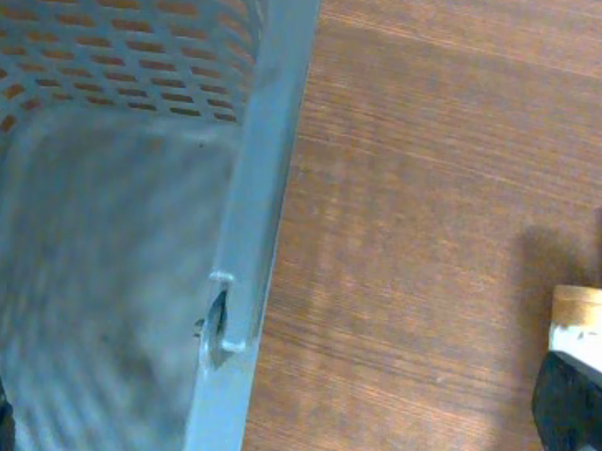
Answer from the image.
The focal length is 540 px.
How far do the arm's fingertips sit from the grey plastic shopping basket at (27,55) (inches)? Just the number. 13.2
